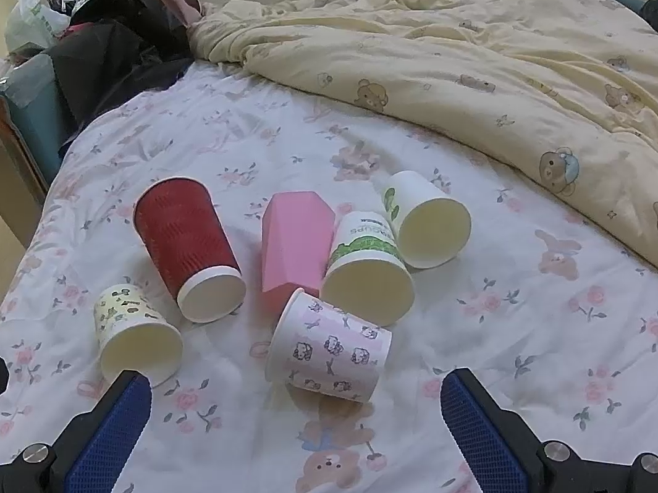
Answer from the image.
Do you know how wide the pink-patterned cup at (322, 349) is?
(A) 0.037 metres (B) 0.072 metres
(B) 0.072 metres
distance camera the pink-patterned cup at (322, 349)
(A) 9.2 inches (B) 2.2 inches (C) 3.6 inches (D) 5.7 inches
(A) 9.2 inches
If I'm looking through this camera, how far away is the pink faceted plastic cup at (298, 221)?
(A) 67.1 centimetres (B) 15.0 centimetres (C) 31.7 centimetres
(C) 31.7 centimetres
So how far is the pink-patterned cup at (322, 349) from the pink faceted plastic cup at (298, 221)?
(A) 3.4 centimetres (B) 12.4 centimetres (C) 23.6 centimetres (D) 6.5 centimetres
(B) 12.4 centimetres
